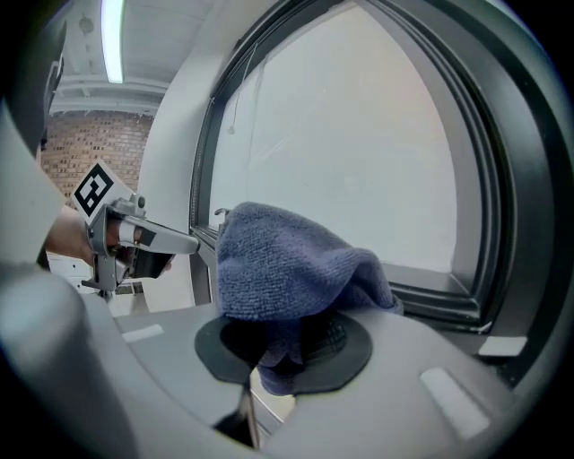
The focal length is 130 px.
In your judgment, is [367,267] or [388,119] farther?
[388,119]

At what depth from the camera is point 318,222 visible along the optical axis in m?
0.194

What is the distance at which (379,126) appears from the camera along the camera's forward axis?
12.7 cm

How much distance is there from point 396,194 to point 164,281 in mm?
960

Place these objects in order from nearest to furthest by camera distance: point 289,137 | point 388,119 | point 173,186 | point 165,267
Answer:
point 388,119, point 165,267, point 289,137, point 173,186

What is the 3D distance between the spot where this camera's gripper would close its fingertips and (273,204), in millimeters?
187

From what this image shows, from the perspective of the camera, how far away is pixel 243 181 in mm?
365

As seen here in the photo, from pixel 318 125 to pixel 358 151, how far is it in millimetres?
91

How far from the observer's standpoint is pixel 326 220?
18.5cm

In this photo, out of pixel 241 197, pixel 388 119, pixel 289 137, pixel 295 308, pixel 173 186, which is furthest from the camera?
pixel 173 186

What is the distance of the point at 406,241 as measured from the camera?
0.375ft

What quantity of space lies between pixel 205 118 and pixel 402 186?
91.0cm

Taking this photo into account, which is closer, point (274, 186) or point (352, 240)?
point (352, 240)

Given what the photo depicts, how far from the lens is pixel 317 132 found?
0.193 meters

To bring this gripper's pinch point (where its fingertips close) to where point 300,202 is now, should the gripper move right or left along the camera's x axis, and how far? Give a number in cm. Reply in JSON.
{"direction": "right", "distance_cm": 3.1}

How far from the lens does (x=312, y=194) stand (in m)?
0.202

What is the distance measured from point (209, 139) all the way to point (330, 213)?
0.760m

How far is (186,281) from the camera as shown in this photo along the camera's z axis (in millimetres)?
650

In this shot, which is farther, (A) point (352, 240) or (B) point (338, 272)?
(A) point (352, 240)

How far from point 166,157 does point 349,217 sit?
2.819 ft

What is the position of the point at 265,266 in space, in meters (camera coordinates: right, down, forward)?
(-0.009, 0.019, 0.062)

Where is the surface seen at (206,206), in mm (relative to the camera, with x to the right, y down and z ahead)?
(-397, -100, 623)

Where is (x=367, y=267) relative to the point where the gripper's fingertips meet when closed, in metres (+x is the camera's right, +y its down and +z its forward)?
(0.056, -0.028, -0.033)

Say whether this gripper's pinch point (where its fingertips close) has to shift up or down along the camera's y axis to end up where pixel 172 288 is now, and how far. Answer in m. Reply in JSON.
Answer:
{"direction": "down", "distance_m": 0.295}

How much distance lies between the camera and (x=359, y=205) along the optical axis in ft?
0.503

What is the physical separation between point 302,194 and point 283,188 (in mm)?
48

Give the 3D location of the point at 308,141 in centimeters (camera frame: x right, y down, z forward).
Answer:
(3.9, -14.4, 20.6)
